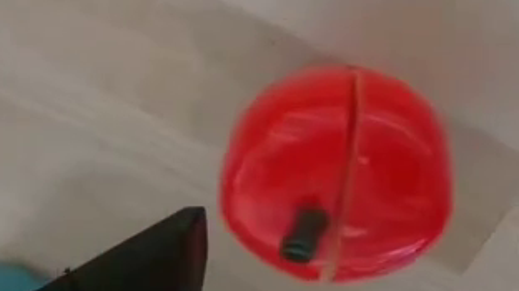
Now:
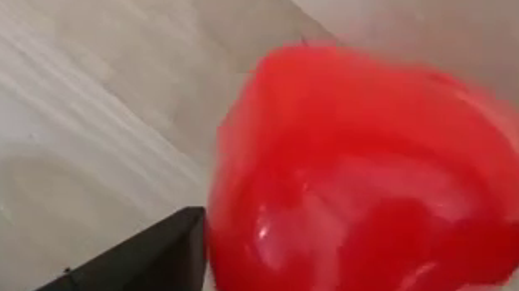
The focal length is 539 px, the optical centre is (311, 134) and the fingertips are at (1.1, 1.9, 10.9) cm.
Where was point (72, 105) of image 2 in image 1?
[118, 127]
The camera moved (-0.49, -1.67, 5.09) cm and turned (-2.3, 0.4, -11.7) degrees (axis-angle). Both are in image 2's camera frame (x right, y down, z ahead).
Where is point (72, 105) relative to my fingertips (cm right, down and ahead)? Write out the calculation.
Same point in image 1: (118, 127)
Lens distortion: small
With the camera's turn undone = (118, 127) rotated by (2.3, -0.4, 11.7) degrees = (121, 66)
Shift in x = 121 - 72 = 49 px
Pixels from centre = 121 - 311 = -190 px
Depth = (focal length * move right - pixels from centre * move ahead) / shift = (539 * (-0.49) - (-190) * 5.09) / 49 = (-264.11 - (-967.1)) / 49 = 702.99 / 49 = 14.3 cm
Right of the camera = (x - centre x) * depth / focal length = (72 - 311) * 14.3 / 539 = -6.3 cm
Down from the camera = (y - centre y) * depth / focal length = (105 - 134) * 14.3 / 539 = -0.8 cm
Offset = (right, down, depth) - fingertips = (-6.3, -0.8, 14.3) - (1.1, 1.9, 10.9) = (-7.4, -2.7, 3.4) cm
Between the fingers? no
